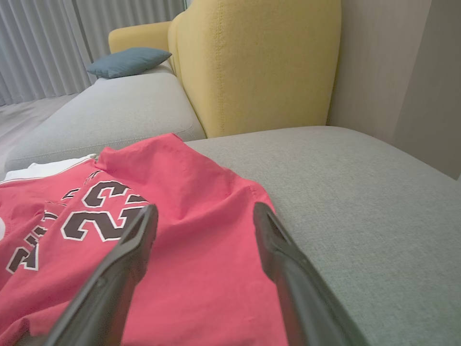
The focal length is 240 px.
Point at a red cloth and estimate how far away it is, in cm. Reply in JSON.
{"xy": [8, 282], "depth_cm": 18.7}
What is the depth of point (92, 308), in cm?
6.4
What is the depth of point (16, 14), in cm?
278.7
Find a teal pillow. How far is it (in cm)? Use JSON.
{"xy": [127, 63], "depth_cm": 152.4}
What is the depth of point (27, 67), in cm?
311.5
